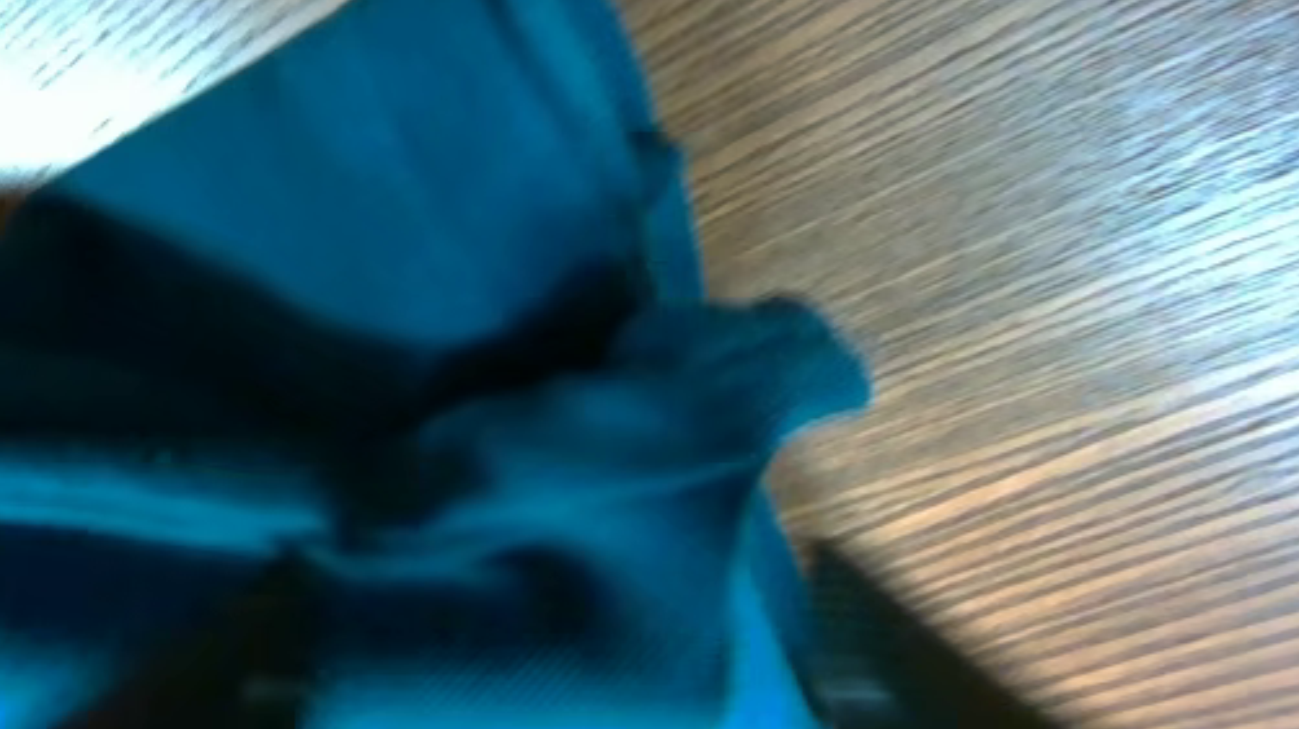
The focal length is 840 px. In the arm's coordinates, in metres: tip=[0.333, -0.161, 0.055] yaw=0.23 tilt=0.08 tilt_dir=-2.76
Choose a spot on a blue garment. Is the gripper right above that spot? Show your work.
Blue garment: pixel (335, 342)
Where the gripper would land: (603, 338)
Offset right in the picture ≈ -0.050 m
Offset up in the picture ≈ -0.006 m
Picture right, in the arm's axes = (cos(yaw), sin(yaw)) = (cos(0.23), sin(0.23)) = (0.974, 0.228)
Picture up, in the arm's axes = (-sin(yaw), cos(yaw)) = (-0.228, 0.974)
Move = offset right × picture right + offset up × picture up = -0.050 × (0.974, 0.228) + (-0.006) × (-0.228, 0.974) = (-0.047, -0.017) m
New position = tip + move = (0.333, -0.161) + (-0.047, -0.017) = (0.286, -0.178) m
Distance to move = √((-0.047)² + (-0.017)²) = 0.050 m
Lined up (within 0.02 m)? 0.050 ≥ 0.02, so no
